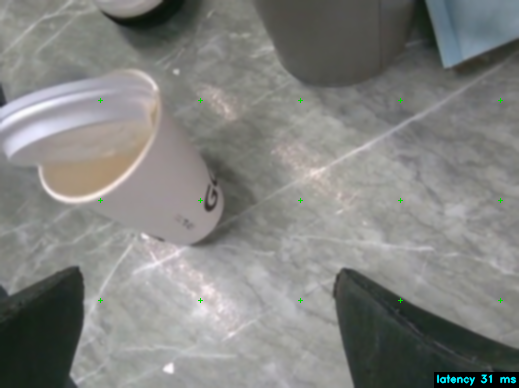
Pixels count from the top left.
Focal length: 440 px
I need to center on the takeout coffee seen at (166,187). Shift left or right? left
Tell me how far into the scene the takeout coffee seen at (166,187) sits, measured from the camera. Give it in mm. 246
